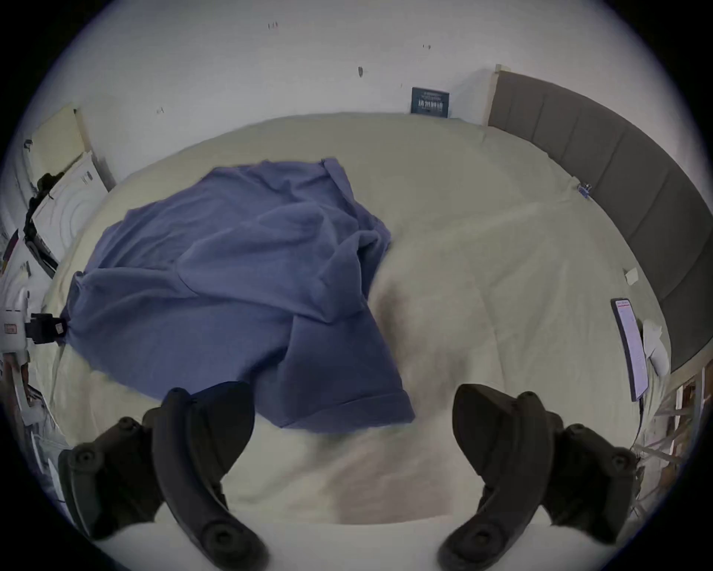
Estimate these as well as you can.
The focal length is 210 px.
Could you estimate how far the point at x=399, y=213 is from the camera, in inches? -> ~8.1 in
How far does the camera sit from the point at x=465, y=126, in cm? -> ~47.5 cm
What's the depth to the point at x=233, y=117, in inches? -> ~25.2 in
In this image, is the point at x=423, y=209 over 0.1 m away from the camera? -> yes
